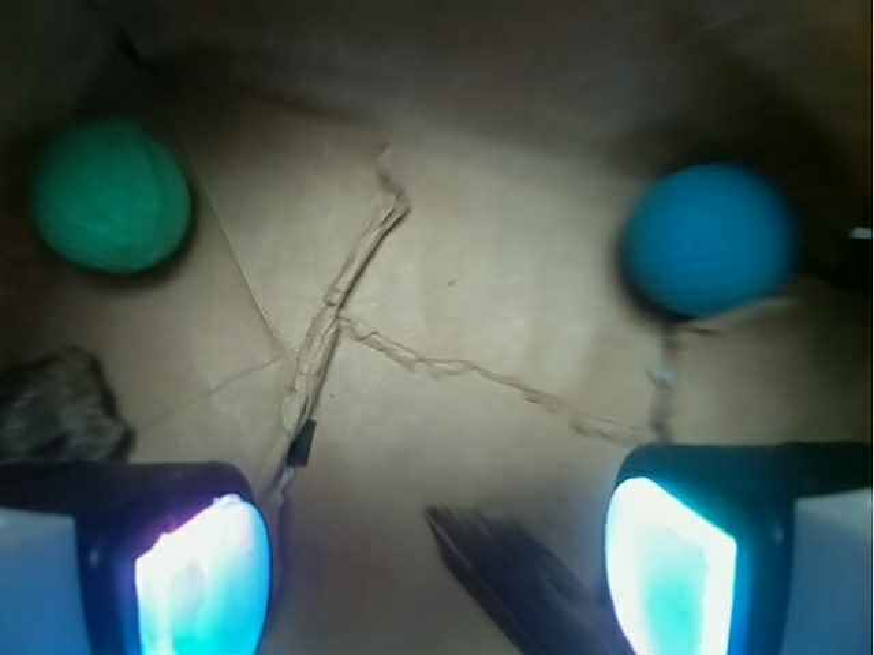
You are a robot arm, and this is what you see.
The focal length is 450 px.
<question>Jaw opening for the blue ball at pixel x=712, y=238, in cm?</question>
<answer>4.3 centimeters</answer>
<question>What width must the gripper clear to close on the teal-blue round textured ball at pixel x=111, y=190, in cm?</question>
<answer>3.8 centimeters</answer>
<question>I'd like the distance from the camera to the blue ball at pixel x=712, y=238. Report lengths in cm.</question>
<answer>10.8 centimeters</answer>
